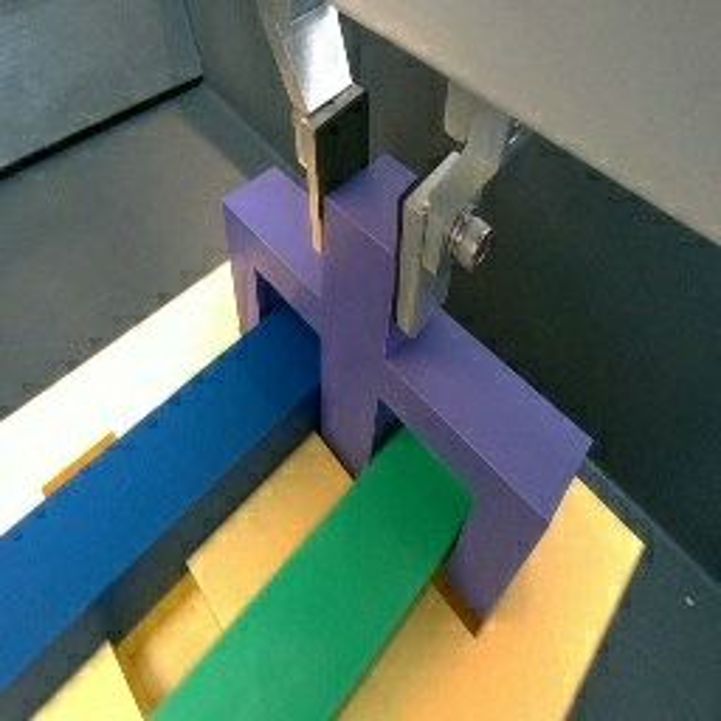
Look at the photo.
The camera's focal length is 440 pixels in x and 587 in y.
Q1. how much deeper in the frame is the spot at pixel <71, 392> than the spot at pixel <423, 578>
[A] 5.4 centimeters
[B] 10.9 centimeters
A1. [A]

Q2. how much deeper in the frame is the spot at pixel <156, 49> than the spot at pixel <43, 539>
[A] 3.7 centimeters
[B] 7.1 centimeters
[C] 26.1 centimeters
[D] 13.7 centimeters
A2. [C]

Q3. how much deeper in the frame is the spot at pixel <235, 288> than the spot at pixel <587, 142>
[A] 9.1 centimeters
[B] 5.5 centimeters
[C] 15.2 centimeters
A3. [C]

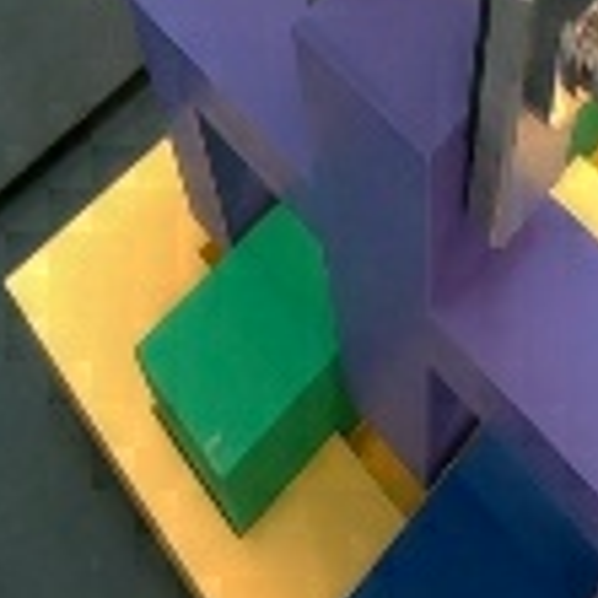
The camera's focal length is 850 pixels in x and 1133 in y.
Q4. how much deeper in the frame is the spot at pixel <266, 234> than the spot at pixel <363, 293>
[A] 4.3 centimeters
[B] 3.0 centimeters
[C] 6.2 centimeters
A4. [A]

Q5. how much deeper in the frame is the spot at pixel <45, 180> than the spot at pixel <207, 352>
[A] 5.8 centimeters
[B] 14.1 centimeters
[C] 9.0 centimeters
A5. [B]

Q6. how much deeper in the frame is the spot at pixel <94, 449> than the spot at pixel <379, 223>
[A] 14.2 centimeters
[B] 22.7 centimeters
A6. [A]

